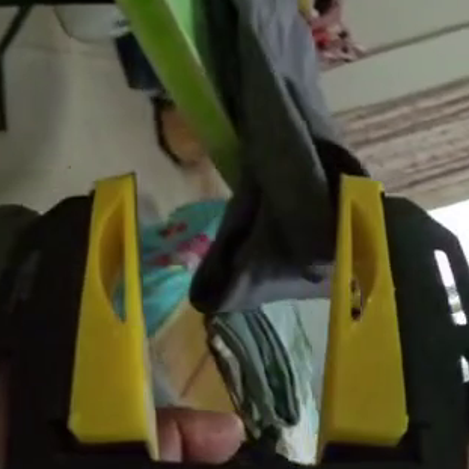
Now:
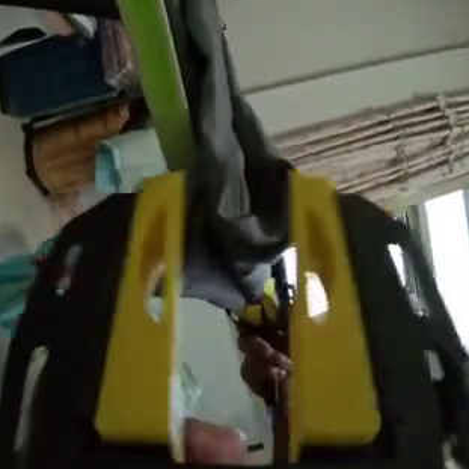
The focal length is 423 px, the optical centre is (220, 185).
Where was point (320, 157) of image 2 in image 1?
[456, 119]
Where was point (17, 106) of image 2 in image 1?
[144, 80]
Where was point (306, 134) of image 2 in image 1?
[441, 95]
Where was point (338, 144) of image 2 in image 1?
out of view
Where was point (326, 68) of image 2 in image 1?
[459, 22]
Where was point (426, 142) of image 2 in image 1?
out of view
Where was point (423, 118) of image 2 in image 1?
out of view
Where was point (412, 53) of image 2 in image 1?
out of view
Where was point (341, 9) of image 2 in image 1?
out of view
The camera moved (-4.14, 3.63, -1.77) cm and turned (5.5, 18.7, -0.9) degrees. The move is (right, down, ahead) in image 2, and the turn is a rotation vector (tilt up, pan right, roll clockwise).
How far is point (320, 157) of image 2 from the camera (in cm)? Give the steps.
Match in image 1: (456, 119)
Lens distortion: too large to triangulate
Depth by eye ≈ 254.8 cm
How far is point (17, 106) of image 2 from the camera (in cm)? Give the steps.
Match in image 1: (144, 80)
Lens distortion: too large to triangulate
Depth by eye ≈ 199.6 cm
